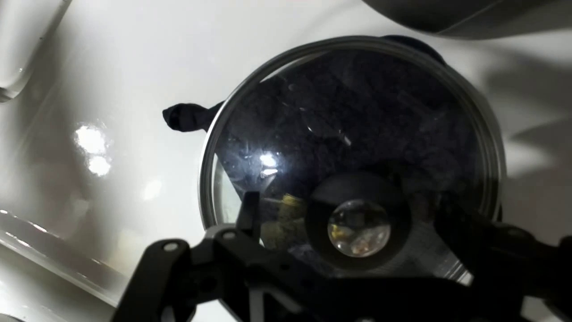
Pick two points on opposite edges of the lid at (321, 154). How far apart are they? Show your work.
True span ≈ 19.1 cm
Opposite edges: (204, 153), (499, 158)
Span in pixels = √((499 − 204)² + (158 − 153)²) = 295 px
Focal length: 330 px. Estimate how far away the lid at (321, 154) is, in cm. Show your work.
Depth = focal length × true span ÷ span in pixels = 330 × 19.1 ÷ 295 = 21.4 cm
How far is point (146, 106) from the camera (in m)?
0.22
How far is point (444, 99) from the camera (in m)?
0.20
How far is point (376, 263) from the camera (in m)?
0.16
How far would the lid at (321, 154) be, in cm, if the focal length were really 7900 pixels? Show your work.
Depth = focal length × true span ÷ span in pixels = 7900 × 19.1 ÷ 295 = 511.5 cm
